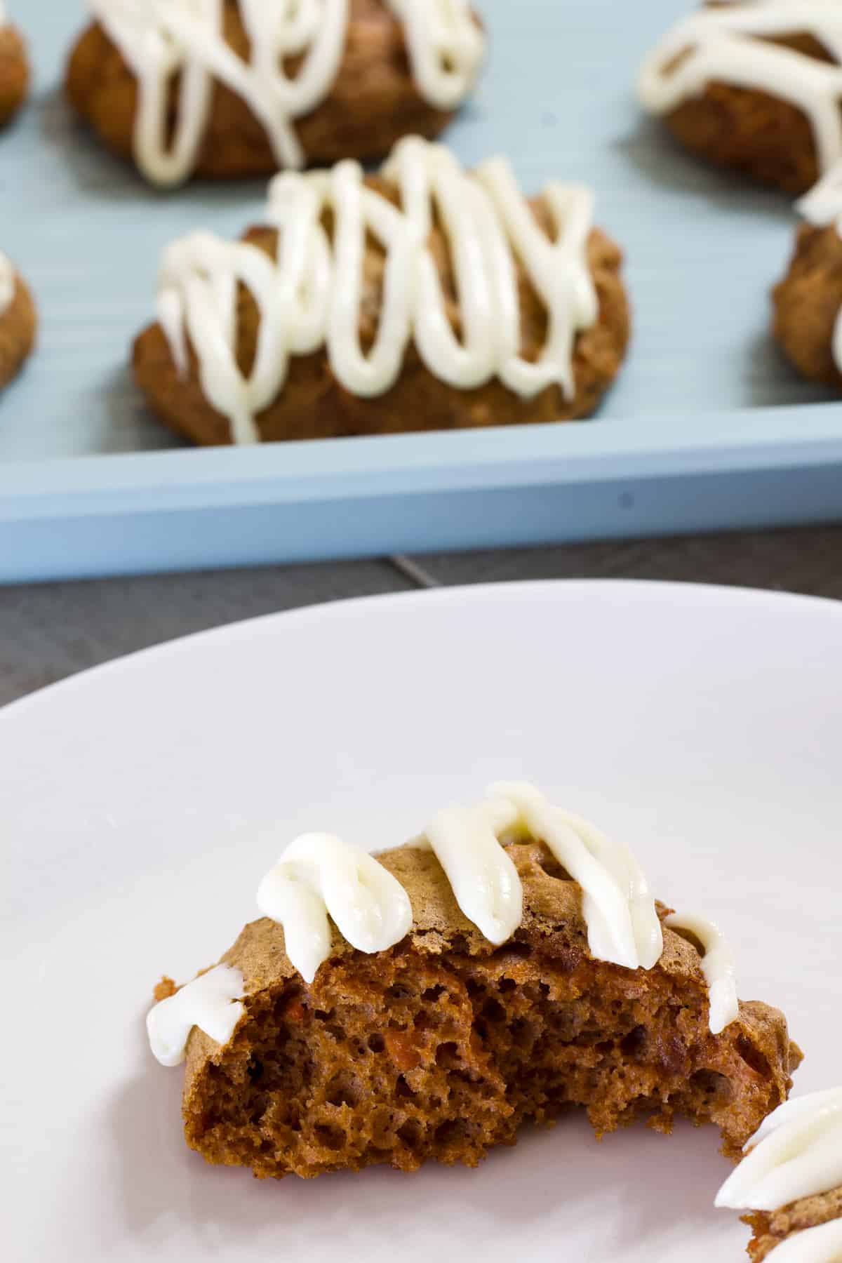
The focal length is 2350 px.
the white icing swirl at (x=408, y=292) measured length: 6cm
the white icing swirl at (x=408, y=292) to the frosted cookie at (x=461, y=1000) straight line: 14cm
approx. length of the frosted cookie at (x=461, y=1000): 6cm
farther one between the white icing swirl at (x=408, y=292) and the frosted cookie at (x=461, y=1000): the white icing swirl
